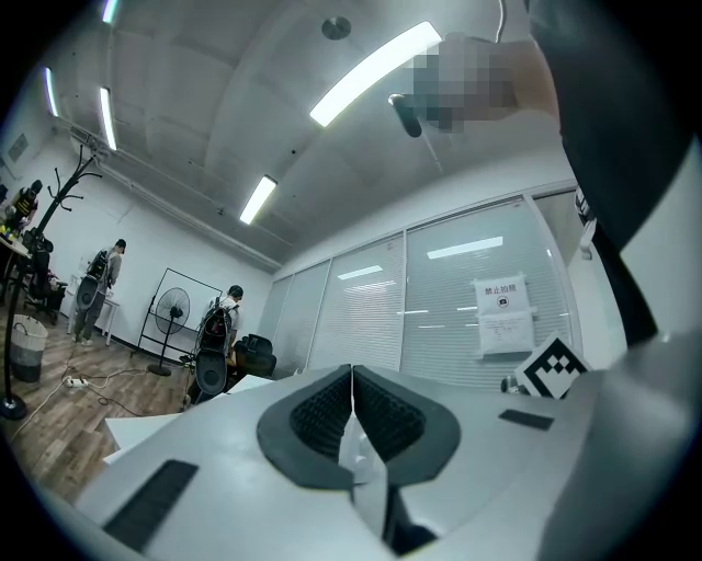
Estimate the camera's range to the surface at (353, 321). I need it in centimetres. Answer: Around 172.6 cm.
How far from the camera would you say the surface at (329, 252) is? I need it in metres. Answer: 2.607 m, roughly.
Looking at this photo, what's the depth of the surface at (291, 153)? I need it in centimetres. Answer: 230.6 cm or so.
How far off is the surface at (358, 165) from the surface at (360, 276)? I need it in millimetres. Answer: Around 1851 mm, point to point.
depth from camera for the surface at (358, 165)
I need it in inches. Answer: Estimated at 92.1 in.
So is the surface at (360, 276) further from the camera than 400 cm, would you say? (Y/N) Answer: N
